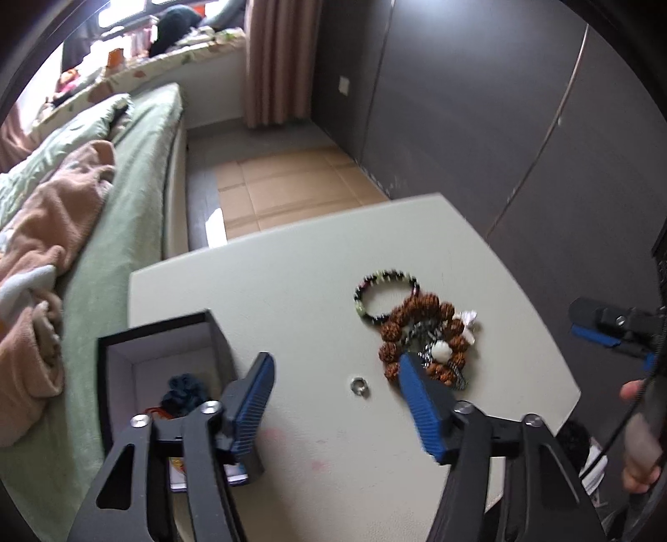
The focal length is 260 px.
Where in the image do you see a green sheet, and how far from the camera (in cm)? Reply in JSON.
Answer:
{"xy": [125, 200], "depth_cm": 30.2}

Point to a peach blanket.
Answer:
(46, 234)

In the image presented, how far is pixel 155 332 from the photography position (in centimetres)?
15.0

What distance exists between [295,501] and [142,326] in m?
0.171

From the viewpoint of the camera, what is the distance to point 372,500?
0.148 meters

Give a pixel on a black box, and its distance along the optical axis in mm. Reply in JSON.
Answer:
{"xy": [125, 346], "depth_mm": 147}

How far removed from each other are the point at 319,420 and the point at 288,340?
73 millimetres

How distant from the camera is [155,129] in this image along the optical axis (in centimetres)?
47.8

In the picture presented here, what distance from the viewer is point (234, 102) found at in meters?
1.181

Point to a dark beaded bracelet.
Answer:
[386, 292]

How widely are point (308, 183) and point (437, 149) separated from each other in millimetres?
576

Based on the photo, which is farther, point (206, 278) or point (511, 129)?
point (511, 129)

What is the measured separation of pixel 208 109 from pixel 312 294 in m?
1.617

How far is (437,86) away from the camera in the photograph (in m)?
0.572

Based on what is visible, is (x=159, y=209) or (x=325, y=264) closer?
(x=325, y=264)

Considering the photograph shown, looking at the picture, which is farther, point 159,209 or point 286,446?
point 159,209

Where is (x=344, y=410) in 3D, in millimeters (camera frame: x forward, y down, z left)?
(189, 96, -7)

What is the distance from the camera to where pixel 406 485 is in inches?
6.12

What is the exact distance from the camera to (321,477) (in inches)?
6.15

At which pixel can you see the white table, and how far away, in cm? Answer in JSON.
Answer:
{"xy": [292, 284], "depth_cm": 24.7}

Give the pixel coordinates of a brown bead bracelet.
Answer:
(421, 338)

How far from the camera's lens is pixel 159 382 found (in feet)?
0.565

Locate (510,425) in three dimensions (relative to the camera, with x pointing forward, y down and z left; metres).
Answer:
(0.064, 0.047, -0.060)
